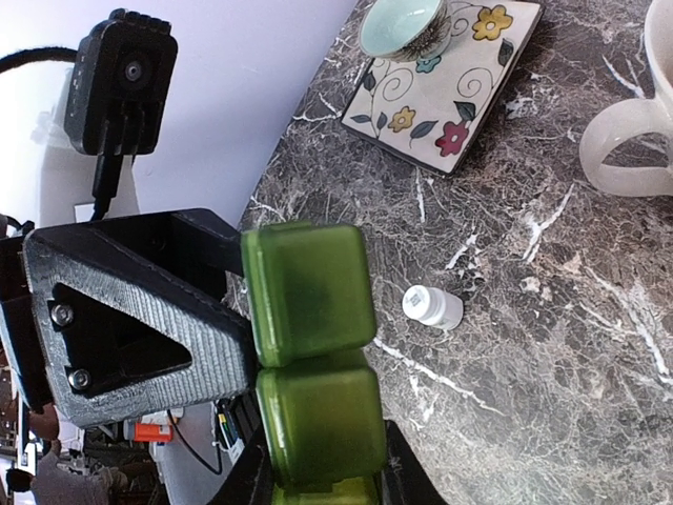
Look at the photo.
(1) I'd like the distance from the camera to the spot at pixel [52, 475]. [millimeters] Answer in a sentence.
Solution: The spot at pixel [52, 475] appears at a camera distance of 1868 millimeters.
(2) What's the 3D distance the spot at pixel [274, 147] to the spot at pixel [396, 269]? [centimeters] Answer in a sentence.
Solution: Going straight from the spot at pixel [274, 147] to the spot at pixel [396, 269] covers 40.5 centimeters.
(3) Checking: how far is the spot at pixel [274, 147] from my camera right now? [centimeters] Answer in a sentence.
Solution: The camera is separated from the spot at pixel [274, 147] by 64.7 centimeters.
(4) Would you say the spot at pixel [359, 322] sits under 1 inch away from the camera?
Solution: No
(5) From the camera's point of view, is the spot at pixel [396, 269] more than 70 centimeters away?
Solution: No
